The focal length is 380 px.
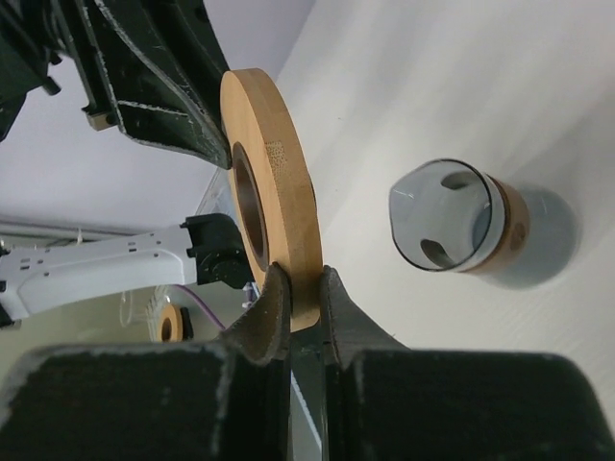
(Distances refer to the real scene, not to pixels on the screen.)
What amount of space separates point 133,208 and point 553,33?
737mm

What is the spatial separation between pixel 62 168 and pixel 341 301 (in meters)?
0.715

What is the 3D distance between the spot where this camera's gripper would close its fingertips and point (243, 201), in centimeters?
6.8

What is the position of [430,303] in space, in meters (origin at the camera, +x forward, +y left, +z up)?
(0.371, -0.117, -0.069)

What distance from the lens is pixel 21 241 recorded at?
691 millimetres

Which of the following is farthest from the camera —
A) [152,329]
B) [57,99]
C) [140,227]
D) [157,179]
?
[152,329]

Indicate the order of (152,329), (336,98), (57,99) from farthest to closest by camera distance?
(152,329) > (57,99) > (336,98)

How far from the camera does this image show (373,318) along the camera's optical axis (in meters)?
0.424

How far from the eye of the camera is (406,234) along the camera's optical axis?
26.2 cm

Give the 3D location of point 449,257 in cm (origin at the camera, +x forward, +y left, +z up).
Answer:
(28.4, -10.4, -1.9)

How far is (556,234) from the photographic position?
29.2 cm

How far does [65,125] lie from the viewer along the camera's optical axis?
0.602m

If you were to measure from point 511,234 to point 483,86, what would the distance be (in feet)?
0.629

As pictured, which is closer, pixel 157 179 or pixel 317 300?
pixel 317 300

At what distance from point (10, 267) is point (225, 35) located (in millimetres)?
455

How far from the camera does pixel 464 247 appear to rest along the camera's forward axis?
0.328 meters

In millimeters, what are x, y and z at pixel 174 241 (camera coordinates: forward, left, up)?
(454, 166, -10)

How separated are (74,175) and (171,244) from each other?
1.168ft

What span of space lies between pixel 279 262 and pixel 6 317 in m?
0.400

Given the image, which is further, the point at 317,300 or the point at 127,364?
the point at 317,300

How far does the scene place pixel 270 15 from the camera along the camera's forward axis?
0.613m

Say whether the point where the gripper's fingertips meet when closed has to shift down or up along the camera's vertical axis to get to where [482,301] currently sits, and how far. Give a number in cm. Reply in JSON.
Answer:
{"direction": "down", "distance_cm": 4.4}

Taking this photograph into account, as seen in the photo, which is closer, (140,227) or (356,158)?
(356,158)

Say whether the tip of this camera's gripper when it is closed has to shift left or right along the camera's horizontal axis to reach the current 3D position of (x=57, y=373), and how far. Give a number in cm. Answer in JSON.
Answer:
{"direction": "left", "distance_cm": 2.1}

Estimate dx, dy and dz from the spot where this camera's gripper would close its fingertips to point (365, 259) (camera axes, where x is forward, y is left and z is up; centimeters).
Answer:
(29.4, -6.4, -1.5)

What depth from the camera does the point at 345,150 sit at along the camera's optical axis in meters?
0.492

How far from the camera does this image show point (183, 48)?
0.202m
